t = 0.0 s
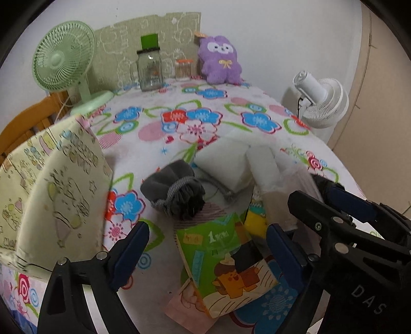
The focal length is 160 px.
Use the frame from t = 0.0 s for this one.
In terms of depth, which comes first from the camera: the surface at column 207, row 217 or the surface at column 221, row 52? The surface at column 207, row 217.
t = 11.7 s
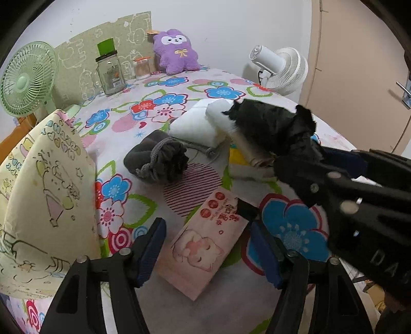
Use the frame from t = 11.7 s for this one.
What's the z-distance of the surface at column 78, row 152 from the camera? It's about 0.126 m away.
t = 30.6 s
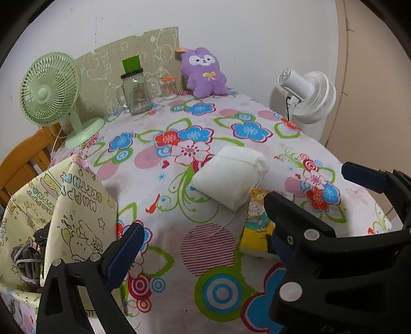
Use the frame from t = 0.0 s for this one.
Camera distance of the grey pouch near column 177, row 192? It's about 0.129 m away.
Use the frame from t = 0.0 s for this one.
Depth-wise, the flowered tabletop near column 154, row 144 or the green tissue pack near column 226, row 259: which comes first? the green tissue pack
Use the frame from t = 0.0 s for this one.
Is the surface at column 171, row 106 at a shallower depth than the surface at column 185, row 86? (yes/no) Yes
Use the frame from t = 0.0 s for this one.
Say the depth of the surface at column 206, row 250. Estimated at 0.102 m.
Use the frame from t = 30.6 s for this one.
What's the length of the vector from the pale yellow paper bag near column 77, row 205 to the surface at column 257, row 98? 0.810 m
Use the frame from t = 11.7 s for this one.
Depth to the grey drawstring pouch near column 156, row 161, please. 0.126 m.
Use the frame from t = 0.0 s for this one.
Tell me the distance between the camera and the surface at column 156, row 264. The depth is 0.123 m.
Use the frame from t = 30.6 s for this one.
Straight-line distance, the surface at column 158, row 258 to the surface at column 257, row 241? Around 0.102 m, point to point.
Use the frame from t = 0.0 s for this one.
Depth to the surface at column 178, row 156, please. 0.213 m.
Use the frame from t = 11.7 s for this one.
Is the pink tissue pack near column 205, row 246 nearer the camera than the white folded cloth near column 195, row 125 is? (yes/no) Yes
